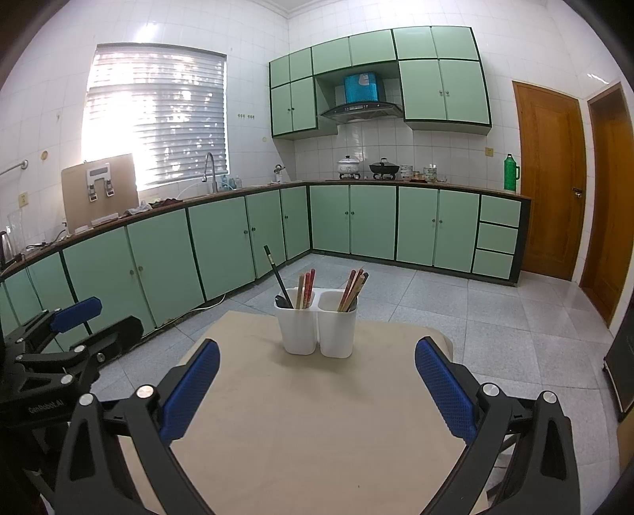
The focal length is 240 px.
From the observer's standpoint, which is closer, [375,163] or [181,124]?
[181,124]

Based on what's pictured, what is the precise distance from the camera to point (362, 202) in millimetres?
2198

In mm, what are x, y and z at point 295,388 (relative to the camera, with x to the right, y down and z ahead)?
(-39, 212, 401)

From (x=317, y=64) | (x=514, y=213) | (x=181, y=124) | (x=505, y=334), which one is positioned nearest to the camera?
(x=505, y=334)

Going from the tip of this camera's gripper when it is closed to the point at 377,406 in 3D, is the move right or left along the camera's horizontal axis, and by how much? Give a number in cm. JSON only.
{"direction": "right", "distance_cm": 9.9}

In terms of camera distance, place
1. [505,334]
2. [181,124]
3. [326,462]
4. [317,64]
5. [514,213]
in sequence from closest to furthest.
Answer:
[326,462] → [505,334] → [514,213] → [181,124] → [317,64]

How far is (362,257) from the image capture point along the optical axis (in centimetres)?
242.1

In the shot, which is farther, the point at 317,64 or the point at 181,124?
the point at 317,64

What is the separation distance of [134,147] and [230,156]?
1.024 m

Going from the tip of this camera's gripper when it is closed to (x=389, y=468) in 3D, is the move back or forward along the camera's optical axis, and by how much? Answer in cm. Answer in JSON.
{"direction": "forward", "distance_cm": 10.9}

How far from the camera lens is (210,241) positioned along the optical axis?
1580 millimetres

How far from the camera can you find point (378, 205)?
212.4cm

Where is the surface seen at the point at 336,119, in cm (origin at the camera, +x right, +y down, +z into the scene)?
(21.5, -166.0, 232.5)

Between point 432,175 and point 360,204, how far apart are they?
736 millimetres

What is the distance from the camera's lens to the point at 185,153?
5.738ft

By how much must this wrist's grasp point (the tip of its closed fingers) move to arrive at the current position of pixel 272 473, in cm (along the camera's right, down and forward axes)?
(-6.3, 24.2, 11.4)

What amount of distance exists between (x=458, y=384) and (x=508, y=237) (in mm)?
2137

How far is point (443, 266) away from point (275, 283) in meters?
1.481

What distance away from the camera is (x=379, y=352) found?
477mm

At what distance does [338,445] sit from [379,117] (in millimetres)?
2744

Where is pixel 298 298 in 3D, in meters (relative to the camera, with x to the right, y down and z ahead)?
(-0.030, 0.047, 0.399)

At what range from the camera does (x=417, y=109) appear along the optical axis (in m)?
1.658

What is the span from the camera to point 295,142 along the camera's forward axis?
292.4 cm

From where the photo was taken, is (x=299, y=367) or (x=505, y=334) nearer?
(x=299, y=367)

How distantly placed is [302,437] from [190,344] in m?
1.222

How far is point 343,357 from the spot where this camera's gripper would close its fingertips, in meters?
0.371

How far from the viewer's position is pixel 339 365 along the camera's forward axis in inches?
17.74
